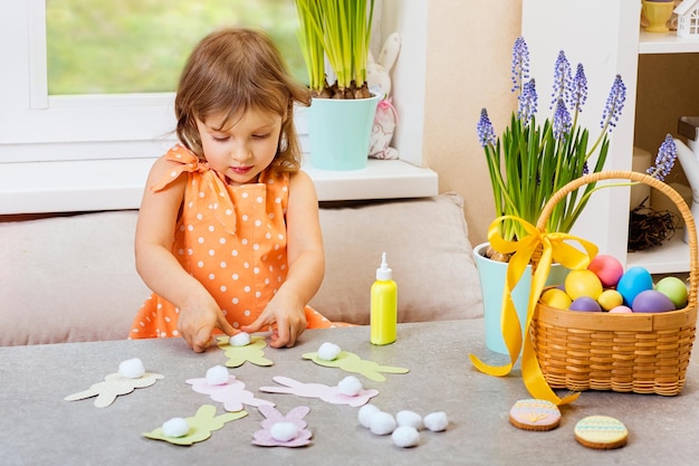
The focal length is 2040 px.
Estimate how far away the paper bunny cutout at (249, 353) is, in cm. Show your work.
Edge pixels: (218, 346), (267, 345)
Physical size ≈ 6.1 cm
Size in the image = √((267 − 218)² + (346 − 345)²) = 49 px
Depth = focal length × physical size / size in the image = 2040 × 6.1 / 49 = 254.0 cm
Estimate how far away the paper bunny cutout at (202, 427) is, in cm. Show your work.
Edge pixels: (143, 436), (248, 412)
Physical size ≈ 12.3 cm
Size in the image = √((248 − 143)² + (436 − 412)²) = 108 px
Depth = focal length × physical size / size in the image = 2040 × 12.3 / 108 = 232.3 cm
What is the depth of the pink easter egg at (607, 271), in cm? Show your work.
Edge pixels: (594, 258), (618, 283)
Physical size ≈ 4.2 cm
Size in the image = √((618 − 594)² + (283 − 258)²) = 35 px
Depth = focal length × physical size / size in the image = 2040 × 4.2 / 35 = 244.8 cm
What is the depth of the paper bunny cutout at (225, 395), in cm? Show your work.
Edge pixels: (186, 381), (274, 405)
Physical size ≈ 10.9 cm
Size in the image = √((274 − 186)² + (405 − 381)²) = 91 px
Depth = focal length × physical size / size in the image = 2040 × 10.9 / 91 = 244.4 cm
